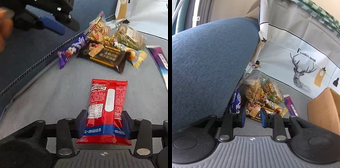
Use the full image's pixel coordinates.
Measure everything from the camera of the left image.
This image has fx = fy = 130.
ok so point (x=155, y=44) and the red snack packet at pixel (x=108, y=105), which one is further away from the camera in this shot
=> Point (x=155, y=44) lies farther out.
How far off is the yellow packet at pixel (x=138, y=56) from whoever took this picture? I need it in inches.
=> Estimated at 10.4 inches.
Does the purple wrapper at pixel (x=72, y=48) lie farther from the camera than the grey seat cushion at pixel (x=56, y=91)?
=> yep
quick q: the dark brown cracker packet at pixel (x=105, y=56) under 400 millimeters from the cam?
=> yep
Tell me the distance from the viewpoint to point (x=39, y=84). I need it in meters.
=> The camera is 0.261 meters from point (x=39, y=84).
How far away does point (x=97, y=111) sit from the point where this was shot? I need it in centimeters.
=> Looks like 14.0 centimeters.
